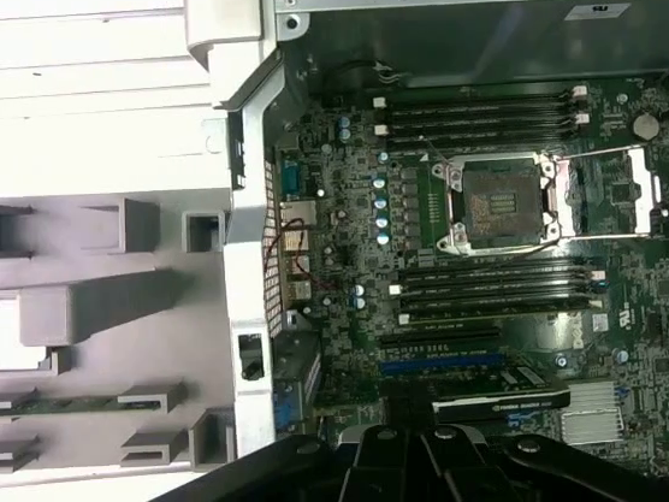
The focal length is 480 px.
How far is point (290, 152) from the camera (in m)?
0.352
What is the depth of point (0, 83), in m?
0.374
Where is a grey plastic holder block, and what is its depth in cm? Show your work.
Position in the image: (147, 448)
Edge pixels: (153, 433), (154, 465)
Size in the image = √((154 − 153)² + (465 − 433)²) = 32 px
Real size ≈ 2.3 cm
Distance from the camera = focal length × real size ÷ size in the image = 480 × 2.3 ÷ 32 = 34.5 cm
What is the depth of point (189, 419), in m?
0.361
